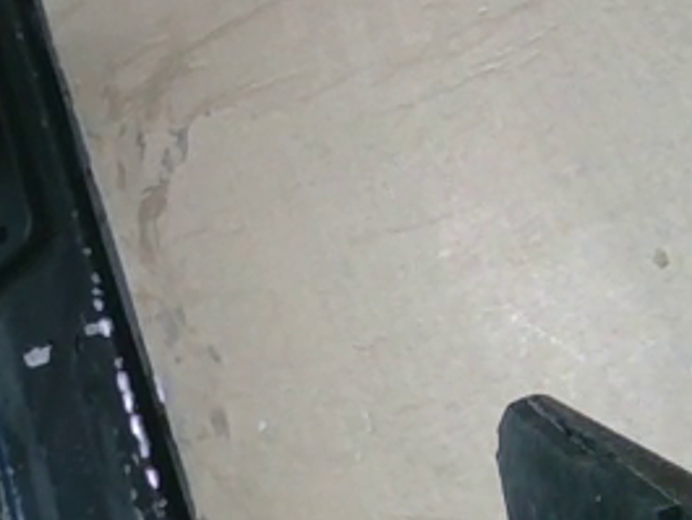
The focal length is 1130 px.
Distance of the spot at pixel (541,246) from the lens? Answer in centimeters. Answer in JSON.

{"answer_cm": 26.7}

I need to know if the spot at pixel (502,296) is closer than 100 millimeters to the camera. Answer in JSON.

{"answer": false}

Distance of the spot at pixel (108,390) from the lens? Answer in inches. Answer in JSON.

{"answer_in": 13.3}

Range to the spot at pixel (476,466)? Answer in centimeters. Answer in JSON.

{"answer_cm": 26.7}

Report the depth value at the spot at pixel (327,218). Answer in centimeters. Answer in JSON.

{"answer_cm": 30.5}

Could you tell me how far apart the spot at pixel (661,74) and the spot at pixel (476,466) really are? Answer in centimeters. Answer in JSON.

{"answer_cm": 9.6}

